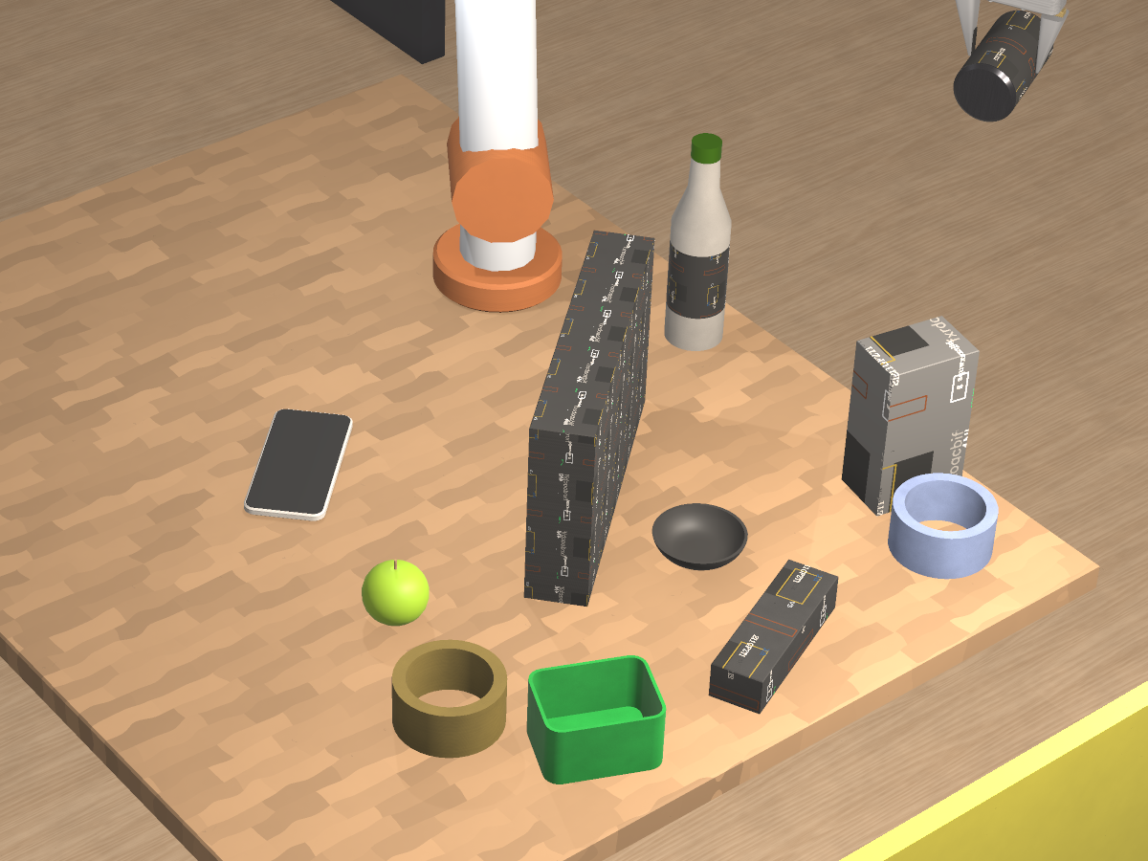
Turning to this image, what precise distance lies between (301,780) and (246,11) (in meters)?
2.86

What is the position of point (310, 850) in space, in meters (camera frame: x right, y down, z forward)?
(-0.218, 0.347, 2.567)

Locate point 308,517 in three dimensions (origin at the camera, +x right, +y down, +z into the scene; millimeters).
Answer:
(-248, 81, 2907)

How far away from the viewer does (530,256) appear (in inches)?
126.19

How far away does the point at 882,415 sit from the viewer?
2883 millimetres

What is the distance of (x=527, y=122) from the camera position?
10.174 ft

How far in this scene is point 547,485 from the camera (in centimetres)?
275.0

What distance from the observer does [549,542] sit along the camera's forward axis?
9.149 feet

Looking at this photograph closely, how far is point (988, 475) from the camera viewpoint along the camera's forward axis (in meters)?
4.32

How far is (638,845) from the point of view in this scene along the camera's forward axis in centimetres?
372.3

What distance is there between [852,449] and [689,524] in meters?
0.18

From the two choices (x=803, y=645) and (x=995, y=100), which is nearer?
(x=803, y=645)

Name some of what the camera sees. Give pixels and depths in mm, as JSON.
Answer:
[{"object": "can", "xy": [1000, 67], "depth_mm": 3074}, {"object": "box", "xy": [773, 636], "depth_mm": 2743}]

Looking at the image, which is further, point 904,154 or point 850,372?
point 904,154

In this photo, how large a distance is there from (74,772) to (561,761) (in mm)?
1317

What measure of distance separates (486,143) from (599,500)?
47.2cm

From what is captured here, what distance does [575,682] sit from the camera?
268.3 centimetres
